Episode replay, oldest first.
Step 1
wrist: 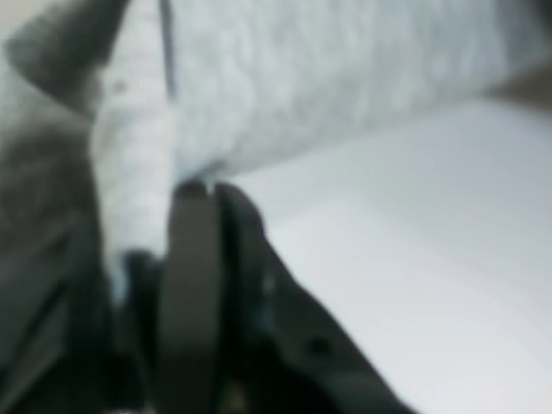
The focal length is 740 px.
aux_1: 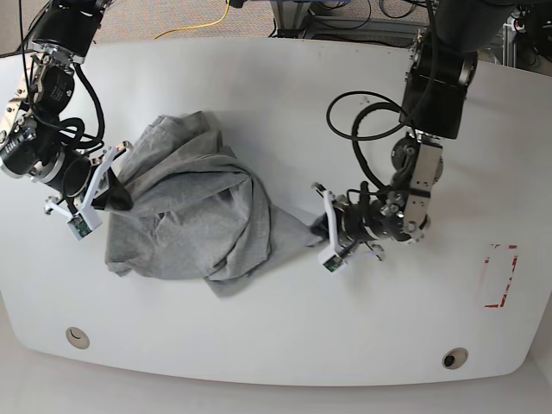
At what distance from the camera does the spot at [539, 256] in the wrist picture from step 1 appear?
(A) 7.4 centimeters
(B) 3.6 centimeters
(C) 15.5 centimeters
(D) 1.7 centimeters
(C)
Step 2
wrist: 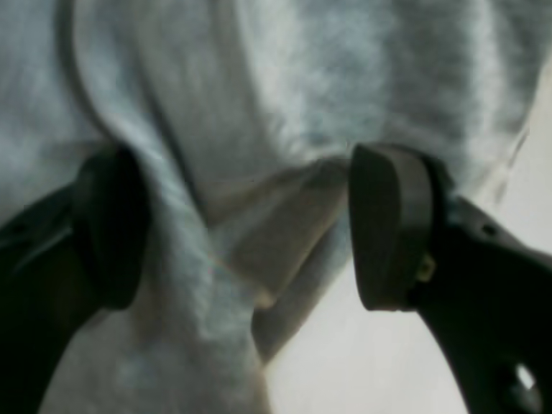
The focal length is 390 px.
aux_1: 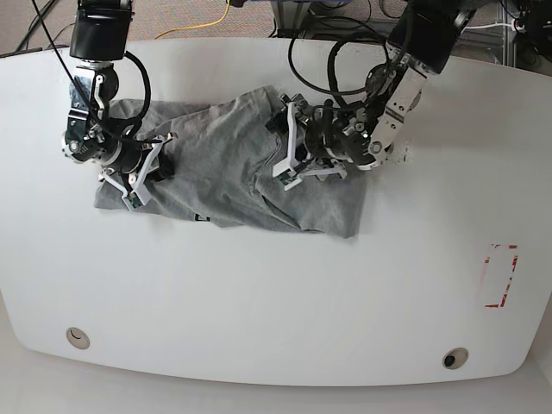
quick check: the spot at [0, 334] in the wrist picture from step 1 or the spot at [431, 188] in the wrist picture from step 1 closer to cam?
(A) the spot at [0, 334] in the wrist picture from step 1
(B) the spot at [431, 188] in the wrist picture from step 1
(A)
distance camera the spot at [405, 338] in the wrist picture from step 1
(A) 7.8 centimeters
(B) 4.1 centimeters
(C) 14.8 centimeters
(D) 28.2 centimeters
(C)
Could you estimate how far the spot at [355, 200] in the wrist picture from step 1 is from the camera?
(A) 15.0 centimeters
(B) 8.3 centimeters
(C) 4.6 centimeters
(A)
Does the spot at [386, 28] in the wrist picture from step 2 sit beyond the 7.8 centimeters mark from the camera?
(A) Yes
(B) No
(A)
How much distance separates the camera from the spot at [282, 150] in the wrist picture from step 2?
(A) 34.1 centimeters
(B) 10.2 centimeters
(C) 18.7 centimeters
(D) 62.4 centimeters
(B)
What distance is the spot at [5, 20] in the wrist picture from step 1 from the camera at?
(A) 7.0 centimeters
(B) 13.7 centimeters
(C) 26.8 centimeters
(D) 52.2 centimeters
(B)
